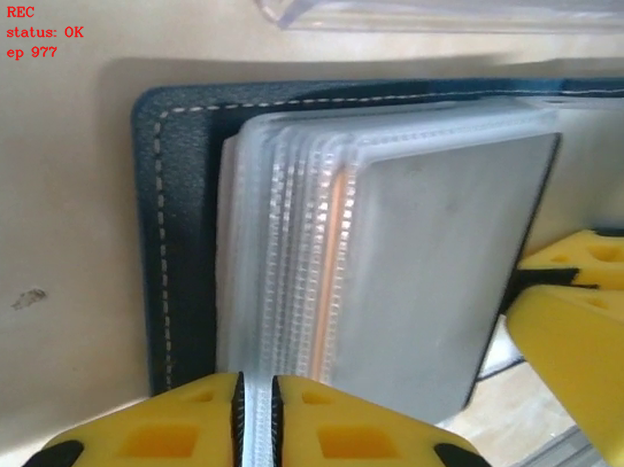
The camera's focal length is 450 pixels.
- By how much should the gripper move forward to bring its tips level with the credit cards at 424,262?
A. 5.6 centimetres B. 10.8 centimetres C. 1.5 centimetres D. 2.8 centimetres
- C.
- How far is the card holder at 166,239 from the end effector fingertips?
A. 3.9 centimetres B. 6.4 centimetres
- A.
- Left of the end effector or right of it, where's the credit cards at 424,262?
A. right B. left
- A.
